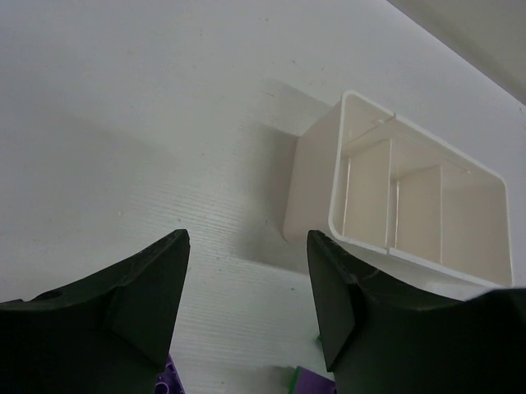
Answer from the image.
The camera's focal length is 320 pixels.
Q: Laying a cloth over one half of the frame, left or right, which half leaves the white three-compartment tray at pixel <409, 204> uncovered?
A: Left.
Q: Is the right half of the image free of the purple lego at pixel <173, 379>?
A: Yes.
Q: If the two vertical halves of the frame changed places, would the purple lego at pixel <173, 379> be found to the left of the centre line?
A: No.
